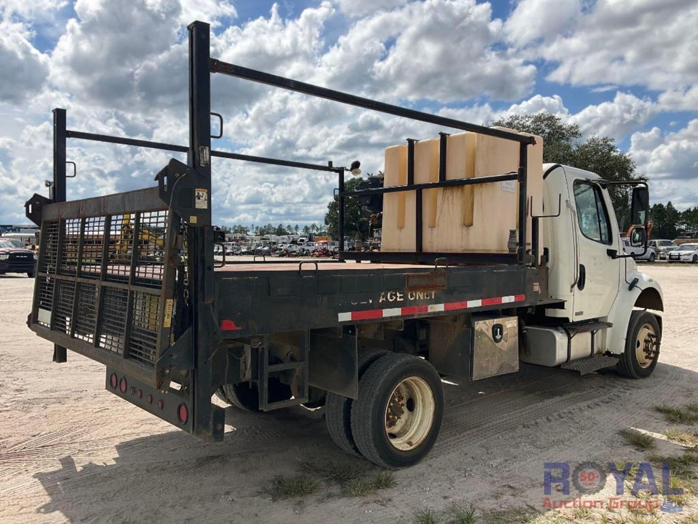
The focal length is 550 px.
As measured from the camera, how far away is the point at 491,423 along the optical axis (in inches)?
207

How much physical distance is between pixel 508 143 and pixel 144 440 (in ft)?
14.4

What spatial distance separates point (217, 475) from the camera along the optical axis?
404 cm

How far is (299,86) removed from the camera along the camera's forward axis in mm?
3580

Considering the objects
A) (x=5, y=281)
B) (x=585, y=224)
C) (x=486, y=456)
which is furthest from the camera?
(x=5, y=281)

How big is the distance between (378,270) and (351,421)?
1.17 meters

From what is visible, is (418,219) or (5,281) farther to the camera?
(5,281)

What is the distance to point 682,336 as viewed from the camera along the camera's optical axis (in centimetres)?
1002

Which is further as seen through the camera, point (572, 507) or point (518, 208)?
point (518, 208)

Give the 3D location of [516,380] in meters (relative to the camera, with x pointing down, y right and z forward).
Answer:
(1.48, 2.10, 6.89)

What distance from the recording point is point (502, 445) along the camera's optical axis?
4680 millimetres

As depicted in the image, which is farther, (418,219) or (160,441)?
(418,219)

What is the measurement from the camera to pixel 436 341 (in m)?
4.89

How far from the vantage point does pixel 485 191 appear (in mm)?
5586

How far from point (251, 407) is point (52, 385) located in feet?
8.47

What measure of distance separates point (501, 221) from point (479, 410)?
6.42 feet

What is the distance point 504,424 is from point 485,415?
0.28 meters

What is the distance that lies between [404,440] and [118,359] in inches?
87.1

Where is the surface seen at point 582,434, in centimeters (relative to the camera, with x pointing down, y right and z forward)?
(157, 213, 500)

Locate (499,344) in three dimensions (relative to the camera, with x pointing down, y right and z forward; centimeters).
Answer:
(74, 135, 493)

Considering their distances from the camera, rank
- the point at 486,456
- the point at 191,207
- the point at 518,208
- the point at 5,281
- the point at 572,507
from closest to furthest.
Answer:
the point at 191,207 → the point at 572,507 → the point at 486,456 → the point at 518,208 → the point at 5,281

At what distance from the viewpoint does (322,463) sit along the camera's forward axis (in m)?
4.30

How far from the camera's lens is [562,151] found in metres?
30.1
